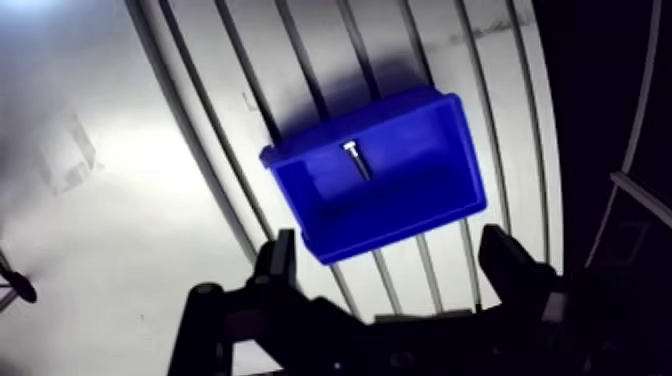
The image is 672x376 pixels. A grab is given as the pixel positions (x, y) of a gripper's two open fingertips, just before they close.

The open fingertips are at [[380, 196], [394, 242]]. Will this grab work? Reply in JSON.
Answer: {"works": true}

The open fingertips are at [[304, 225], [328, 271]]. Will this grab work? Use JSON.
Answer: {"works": false, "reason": "off_balance"}

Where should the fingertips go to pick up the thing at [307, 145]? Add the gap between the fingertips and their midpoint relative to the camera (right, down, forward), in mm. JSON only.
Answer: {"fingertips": [[441, 161], [483, 149]], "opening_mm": 39, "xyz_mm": [122, -32, 314]}

